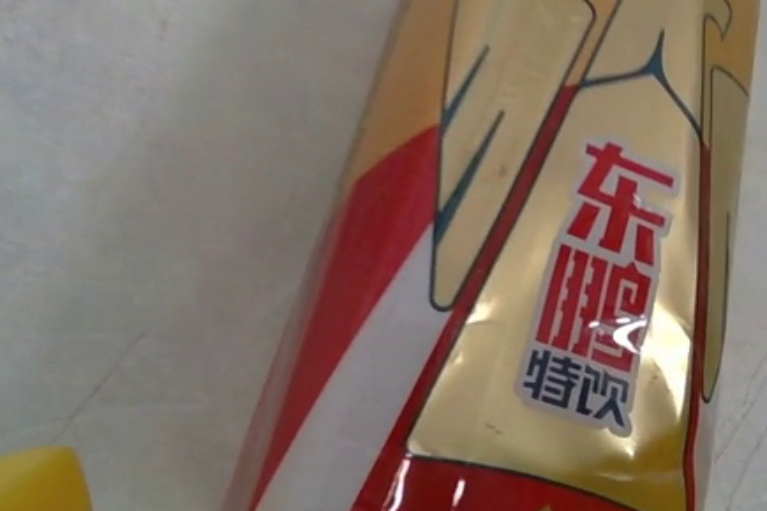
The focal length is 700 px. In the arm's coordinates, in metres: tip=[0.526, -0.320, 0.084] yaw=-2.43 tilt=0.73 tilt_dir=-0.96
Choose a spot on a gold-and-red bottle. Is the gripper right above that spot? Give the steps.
Gold-and-red bottle: at (559, 236)
Where the gripper would land: (433, 484)
Offset right in the image ≈ 0.015 m
Offset up in the image ≈ 0.032 m
Image right, in the arm's axes = (cos(yaw), sin(yaw)) = (cos(-2.43), sin(-2.43)) = (-0.757, -0.653)
Image up, in the arm's axes = (-sin(yaw), cos(yaw)) = (0.653, -0.757)
Move = offset right * image right + offset up * image up = 0.015 * (-0.757, -0.653) + 0.032 * (0.653, -0.757) = (0.010, -0.034) m
New position = tip + move = (0.526, -0.320) + (0.010, -0.034) = (0.536, -0.354) m
Distance to move = sqrt(0.010^2 + (-0.034)^2) = 0.035 m
Lined up (within 0.02 m)? 0.035 >= 0.02, so no
